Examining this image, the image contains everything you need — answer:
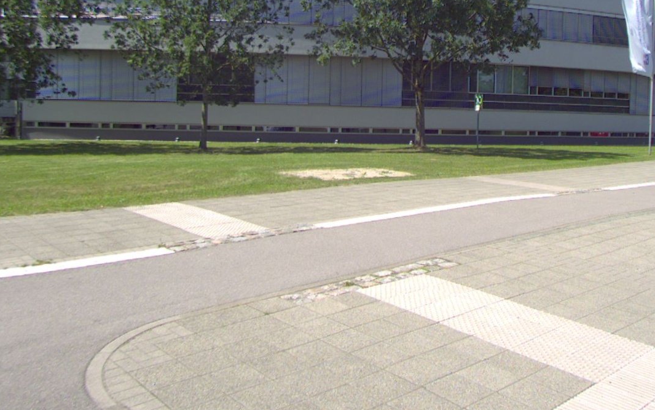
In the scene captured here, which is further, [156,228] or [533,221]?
[533,221]

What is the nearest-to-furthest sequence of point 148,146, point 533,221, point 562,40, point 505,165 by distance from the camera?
point 533,221
point 505,165
point 148,146
point 562,40

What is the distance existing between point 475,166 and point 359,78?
18361 millimetres

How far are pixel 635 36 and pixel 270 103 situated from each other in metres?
18.3

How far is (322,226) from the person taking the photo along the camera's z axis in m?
7.84

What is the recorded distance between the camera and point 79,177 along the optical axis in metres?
11.8

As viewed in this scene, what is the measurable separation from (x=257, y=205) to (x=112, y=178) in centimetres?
396

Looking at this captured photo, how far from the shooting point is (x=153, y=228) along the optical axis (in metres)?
7.50

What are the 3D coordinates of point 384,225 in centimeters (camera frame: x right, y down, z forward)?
(76, 24, 803)

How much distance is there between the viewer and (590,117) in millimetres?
38183

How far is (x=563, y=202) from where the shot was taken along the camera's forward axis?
10.3 meters

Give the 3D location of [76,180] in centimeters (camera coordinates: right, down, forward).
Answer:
(-470, -47, 1162)

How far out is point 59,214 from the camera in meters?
8.32

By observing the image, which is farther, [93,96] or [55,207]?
[93,96]

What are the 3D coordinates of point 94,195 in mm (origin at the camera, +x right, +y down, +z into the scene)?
(-3721, -166, 9932)

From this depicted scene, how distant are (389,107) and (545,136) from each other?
10.4 metres

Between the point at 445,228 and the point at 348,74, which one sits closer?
the point at 445,228

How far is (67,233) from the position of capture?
23.5 feet

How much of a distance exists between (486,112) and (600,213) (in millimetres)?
27559

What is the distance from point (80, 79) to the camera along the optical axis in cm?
3316

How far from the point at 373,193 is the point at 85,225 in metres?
4.94

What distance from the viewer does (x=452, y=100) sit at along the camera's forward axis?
1381 inches

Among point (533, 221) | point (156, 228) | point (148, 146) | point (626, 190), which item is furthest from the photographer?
point (148, 146)
